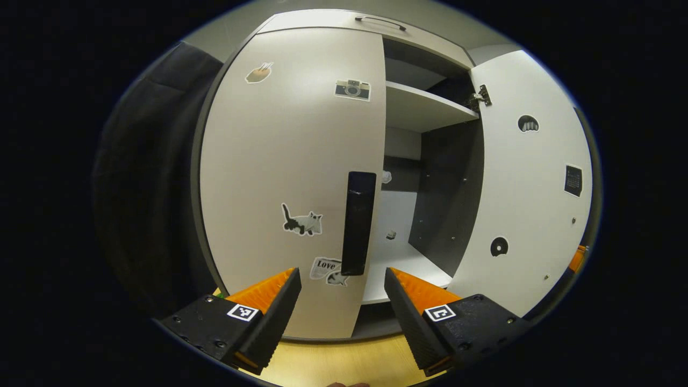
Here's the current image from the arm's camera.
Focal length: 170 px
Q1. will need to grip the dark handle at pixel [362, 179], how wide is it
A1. 1.1 inches

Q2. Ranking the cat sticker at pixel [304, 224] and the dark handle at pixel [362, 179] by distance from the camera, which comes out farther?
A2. the cat sticker

